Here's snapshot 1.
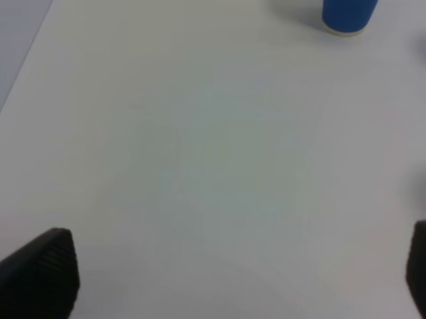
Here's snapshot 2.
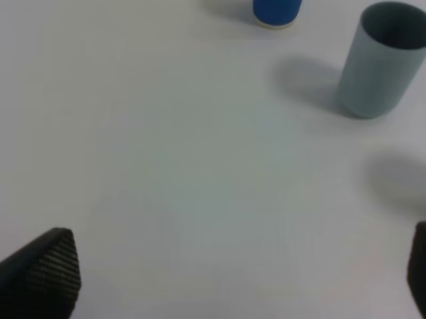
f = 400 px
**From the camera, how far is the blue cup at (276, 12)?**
About 44.1 cm from the camera.

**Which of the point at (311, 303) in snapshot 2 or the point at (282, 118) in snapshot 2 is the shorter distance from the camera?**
Looks like the point at (311, 303) in snapshot 2.

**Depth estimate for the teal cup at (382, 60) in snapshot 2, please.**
That's 32.9 cm.

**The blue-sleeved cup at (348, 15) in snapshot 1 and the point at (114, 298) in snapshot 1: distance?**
It comes to 35.8 cm.

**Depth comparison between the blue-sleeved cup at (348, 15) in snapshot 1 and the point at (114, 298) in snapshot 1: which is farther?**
That's the blue-sleeved cup at (348, 15) in snapshot 1.

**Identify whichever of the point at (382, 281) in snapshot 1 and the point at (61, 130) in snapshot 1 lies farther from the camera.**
Probably the point at (61, 130) in snapshot 1.

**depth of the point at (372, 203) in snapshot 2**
The camera is 34.5 cm from the point at (372, 203) in snapshot 2.

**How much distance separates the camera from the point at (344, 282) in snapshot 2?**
The depth is 30.4 cm.

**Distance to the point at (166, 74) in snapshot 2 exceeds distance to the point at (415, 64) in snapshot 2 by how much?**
The point at (166, 74) in snapshot 2 sits 9.9 cm further back.

